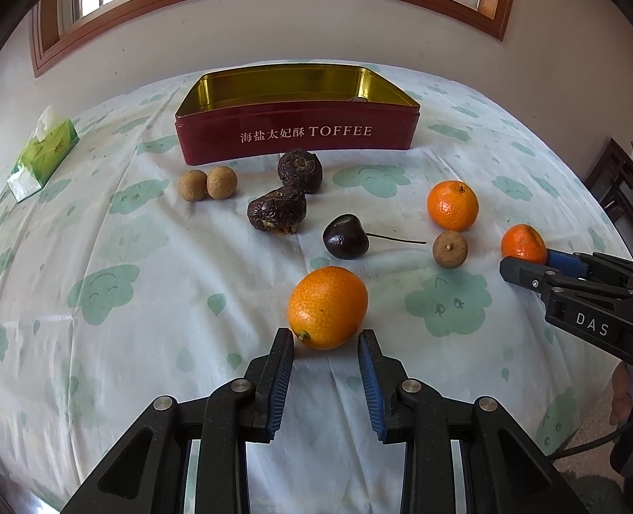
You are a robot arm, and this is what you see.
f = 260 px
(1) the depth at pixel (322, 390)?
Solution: 11.2 cm
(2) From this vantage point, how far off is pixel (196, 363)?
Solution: 11.6 cm
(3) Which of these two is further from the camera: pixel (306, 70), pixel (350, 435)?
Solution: pixel (306, 70)
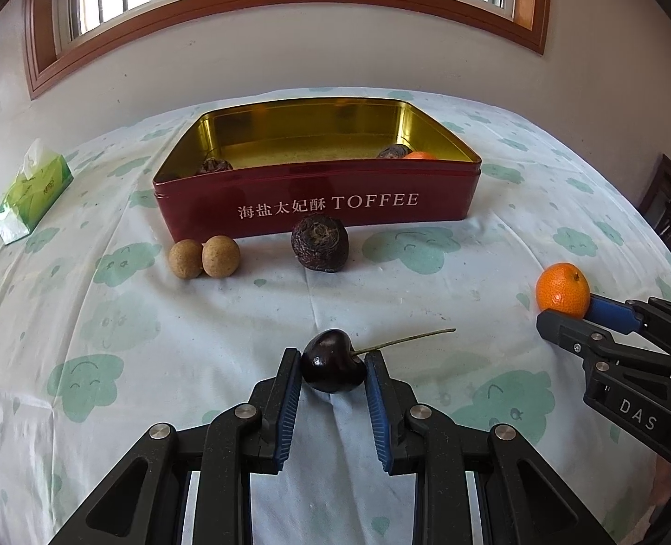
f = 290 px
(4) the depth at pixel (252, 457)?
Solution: 5.8 cm
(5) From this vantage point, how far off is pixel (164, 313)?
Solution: 14.5 cm
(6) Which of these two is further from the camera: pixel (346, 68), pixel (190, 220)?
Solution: pixel (346, 68)
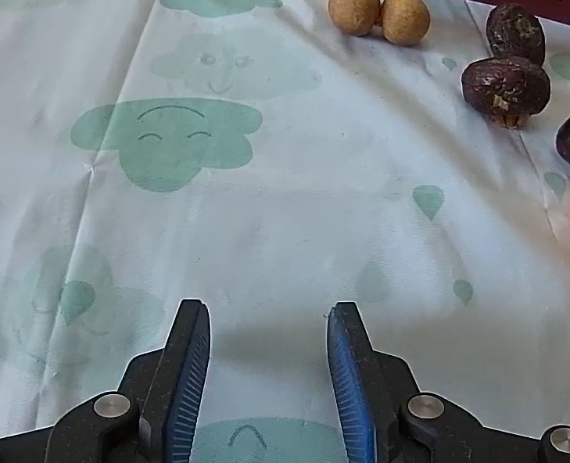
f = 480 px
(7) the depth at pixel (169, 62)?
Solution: 18.8 cm
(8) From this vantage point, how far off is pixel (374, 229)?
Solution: 15.6 cm
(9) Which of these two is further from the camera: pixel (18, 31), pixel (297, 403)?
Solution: pixel (18, 31)
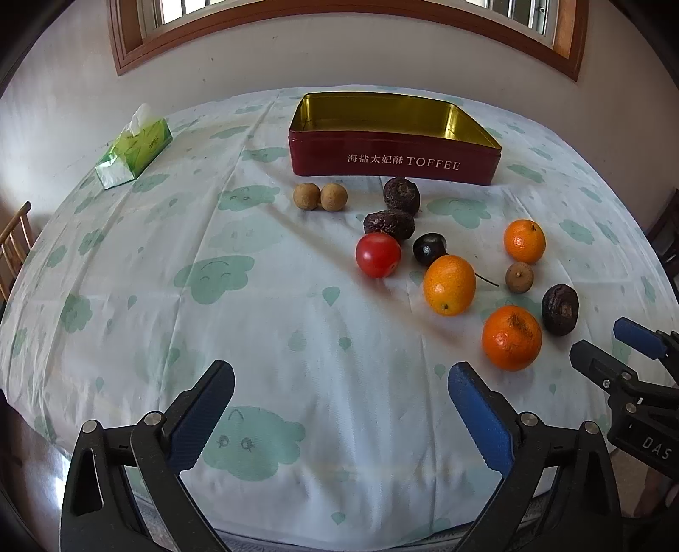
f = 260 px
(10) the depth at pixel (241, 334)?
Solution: 15.9 cm
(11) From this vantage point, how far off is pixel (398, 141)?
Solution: 22.2 cm
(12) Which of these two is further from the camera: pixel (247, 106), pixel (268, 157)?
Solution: pixel (247, 106)
